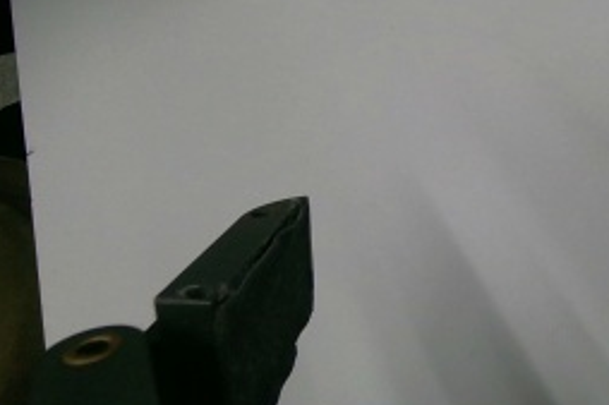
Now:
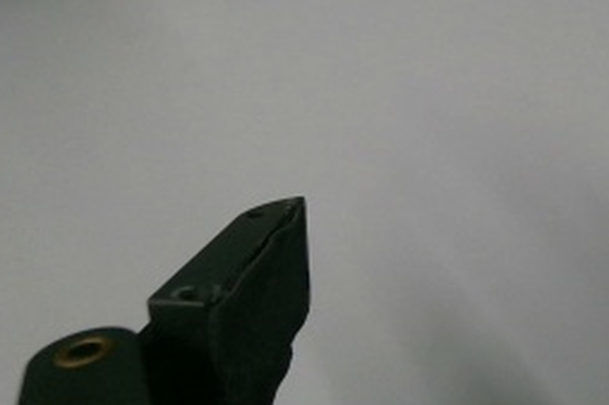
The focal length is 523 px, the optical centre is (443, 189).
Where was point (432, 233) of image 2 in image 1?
[559, 202]
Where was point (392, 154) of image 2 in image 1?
[515, 108]
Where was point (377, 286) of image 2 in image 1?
[494, 256]
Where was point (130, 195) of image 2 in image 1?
[240, 133]
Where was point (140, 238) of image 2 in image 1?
[249, 179]
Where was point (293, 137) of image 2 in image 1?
[407, 82]
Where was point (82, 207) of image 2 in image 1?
[195, 142]
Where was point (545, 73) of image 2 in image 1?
out of view
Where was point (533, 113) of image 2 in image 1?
out of view
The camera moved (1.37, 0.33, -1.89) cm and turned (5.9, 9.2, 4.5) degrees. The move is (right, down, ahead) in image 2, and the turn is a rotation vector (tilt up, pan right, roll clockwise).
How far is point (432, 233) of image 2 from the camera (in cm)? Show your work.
Same point in image 1: (559, 202)
Lens distortion: small
Without the rotation = (559, 202) rotated by (-5.9, -9.2, -4.5) degrees = (476, 250)
Parallax in x = 476 - 432 = 44 px
Pixels from centre = 476 - 443 = 33 px
Depth = (focal length * move right - pixels from centre * move ahead) / parallax = (523 * 1.37 - 33 * (-1.89)) / 44 = (716.51 - (-62.37)) / 44 = 778.88 / 44 = 17.7 cm
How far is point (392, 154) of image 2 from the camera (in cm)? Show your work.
Same point in image 1: (515, 108)
Lens distortion: small
Without the rotation = (515, 108) rotated by (-5.9, -9.2, -4.5) degrees = (426, 161)
Parallax in x = 426 - 392 = 34 px
Pixels from centre = 426 - 443 = -17 px
Depth = (focal length * move right - pixels from centre * move ahead) / parallax = (523 * 1.37 - (-17) * (-1.89)) / 34 = (716.51 - 32.13) / 34 = 684.38 / 34 = 20.1 cm
